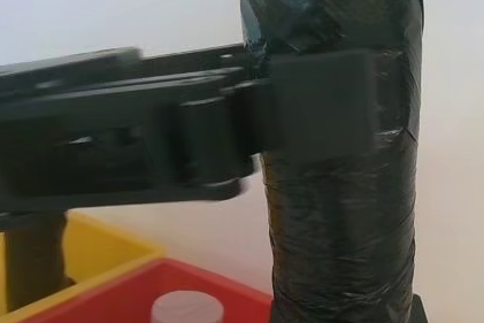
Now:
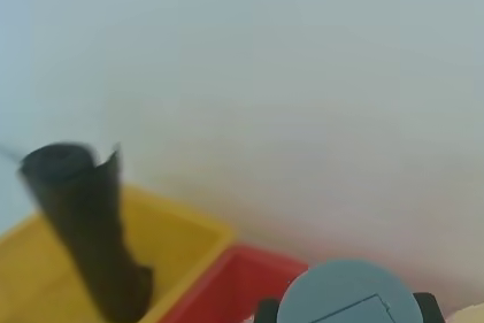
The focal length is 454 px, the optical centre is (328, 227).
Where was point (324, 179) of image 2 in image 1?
[253, 208]
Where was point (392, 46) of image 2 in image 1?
hidden
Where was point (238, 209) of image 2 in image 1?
[171, 239]
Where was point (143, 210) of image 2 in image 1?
[82, 228]
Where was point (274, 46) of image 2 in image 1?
hidden
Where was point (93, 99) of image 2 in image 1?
hidden
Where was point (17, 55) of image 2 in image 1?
hidden
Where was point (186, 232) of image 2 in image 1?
[120, 247]
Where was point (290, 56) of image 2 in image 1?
hidden
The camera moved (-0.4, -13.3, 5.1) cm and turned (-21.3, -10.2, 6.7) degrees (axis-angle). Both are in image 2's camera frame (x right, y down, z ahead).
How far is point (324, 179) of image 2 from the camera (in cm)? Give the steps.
Match in image 1: (253, 208)
Lens distortion: small
Without the rotation = (253, 208) rotated by (21.3, 10.2, -6.7) degrees = (320, 34)
Shift in y = 34 - 179 = -145 px
Pixels from centre = 34 - 227 = -193 px
Depth = (focal length × move down - pixels from centre × move ahead) / shift = (454 × (-13.3) - (-193) × 5.1) / (-145) = (-6038.2 - (-984.3)) / (-145) = -5053.9 / (-145) = 34.9 cm
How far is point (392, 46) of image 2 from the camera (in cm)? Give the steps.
Match in image 1: hidden, so can't triangulate
Estimated depth ≈ 25.6 cm
